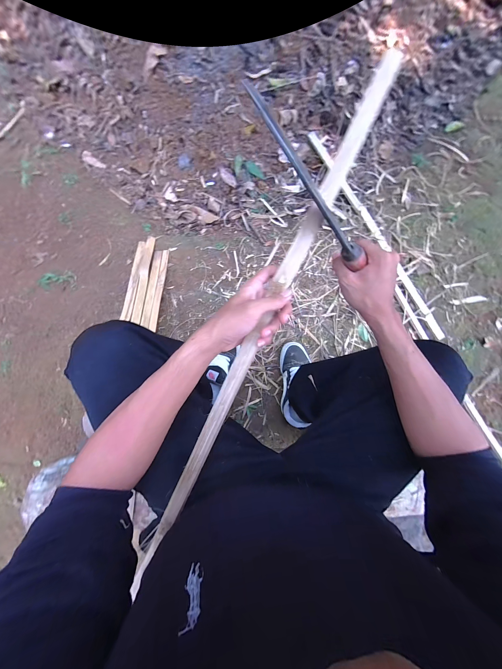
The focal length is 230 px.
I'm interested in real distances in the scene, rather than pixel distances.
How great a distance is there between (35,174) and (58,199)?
97mm

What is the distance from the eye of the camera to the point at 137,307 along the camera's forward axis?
27.72 inches

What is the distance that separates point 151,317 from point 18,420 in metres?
0.616

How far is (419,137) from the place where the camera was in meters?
0.924

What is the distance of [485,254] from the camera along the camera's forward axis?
841 millimetres

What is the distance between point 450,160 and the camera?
0.856 m

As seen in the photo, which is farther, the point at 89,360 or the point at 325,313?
the point at 325,313

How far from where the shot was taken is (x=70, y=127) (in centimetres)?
90.0

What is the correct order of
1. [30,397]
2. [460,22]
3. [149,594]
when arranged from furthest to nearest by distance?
[460,22], [30,397], [149,594]

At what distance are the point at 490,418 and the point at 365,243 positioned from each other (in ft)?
3.110

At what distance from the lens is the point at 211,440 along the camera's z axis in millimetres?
339

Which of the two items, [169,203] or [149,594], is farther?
[169,203]

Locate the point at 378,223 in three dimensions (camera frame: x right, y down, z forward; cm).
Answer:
(46.2, -40.6, 82.4)

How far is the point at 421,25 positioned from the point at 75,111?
4.835 ft

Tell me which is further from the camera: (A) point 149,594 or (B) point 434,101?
(B) point 434,101

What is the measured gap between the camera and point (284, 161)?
86.7cm

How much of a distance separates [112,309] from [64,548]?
71.4cm

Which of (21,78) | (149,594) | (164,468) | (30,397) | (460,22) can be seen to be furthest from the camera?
(460,22)

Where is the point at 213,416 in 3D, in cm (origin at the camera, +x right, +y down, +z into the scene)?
(-5.6, 12.0, 33.3)

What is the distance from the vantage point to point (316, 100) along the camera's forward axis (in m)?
0.882

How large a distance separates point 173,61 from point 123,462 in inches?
51.34

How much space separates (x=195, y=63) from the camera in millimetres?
837

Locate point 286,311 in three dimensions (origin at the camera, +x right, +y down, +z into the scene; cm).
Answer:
(4.9, -3.1, 30.8)
